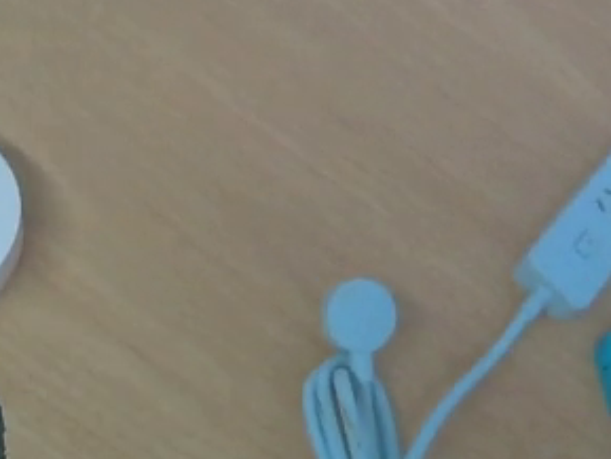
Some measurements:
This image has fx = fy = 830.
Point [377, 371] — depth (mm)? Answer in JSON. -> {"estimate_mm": 433}
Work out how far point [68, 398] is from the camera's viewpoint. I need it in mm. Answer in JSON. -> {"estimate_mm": 393}
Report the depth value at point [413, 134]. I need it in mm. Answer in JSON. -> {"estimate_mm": 506}
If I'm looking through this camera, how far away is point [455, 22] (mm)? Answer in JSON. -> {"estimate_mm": 557}
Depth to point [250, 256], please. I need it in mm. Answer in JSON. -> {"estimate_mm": 444}
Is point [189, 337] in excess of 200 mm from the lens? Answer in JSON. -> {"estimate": true}
